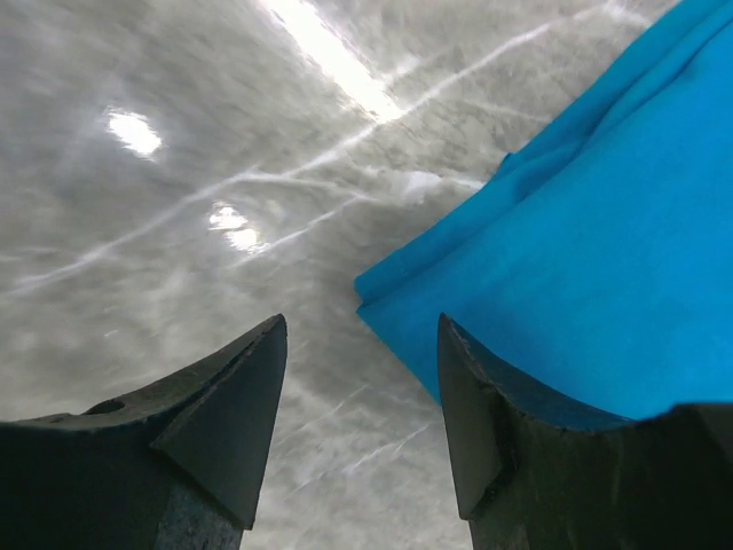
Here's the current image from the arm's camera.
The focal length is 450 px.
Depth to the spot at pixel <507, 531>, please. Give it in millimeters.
approx. 74 mm
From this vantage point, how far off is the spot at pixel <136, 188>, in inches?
approx. 6.8 in
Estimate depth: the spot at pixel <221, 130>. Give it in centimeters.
approx. 16.8 cm
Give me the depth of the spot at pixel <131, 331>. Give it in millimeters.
approx. 186 mm
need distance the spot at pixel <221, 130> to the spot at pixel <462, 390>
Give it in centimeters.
approx. 12.9 cm
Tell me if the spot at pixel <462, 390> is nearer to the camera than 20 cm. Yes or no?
yes
